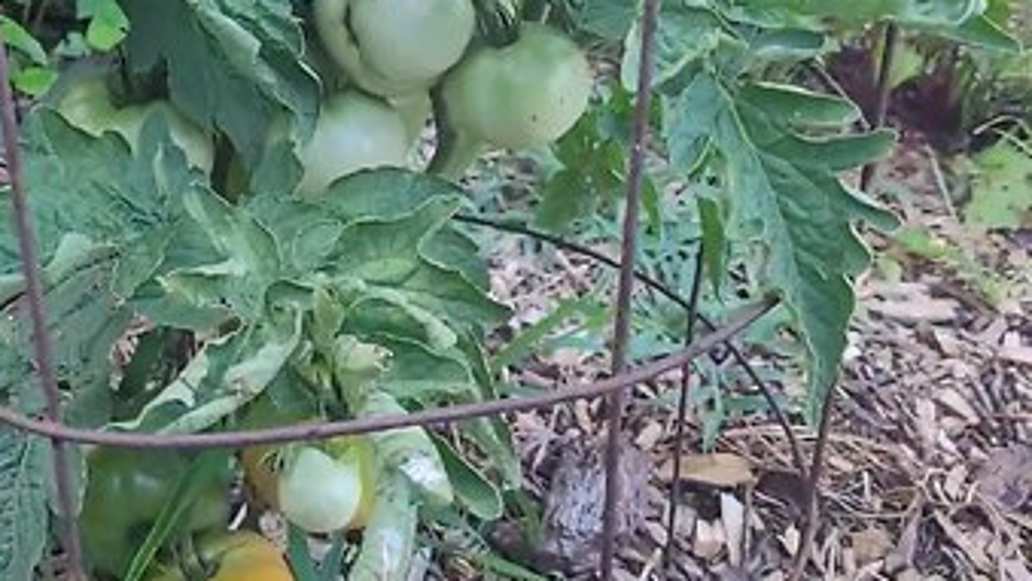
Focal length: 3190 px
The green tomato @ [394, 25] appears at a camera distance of 4.4 ft.
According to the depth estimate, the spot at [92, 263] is 4.4 ft from the camera.
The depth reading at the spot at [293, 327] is 4.3 ft.
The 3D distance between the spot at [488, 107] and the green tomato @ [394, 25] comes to 0.2 ft.
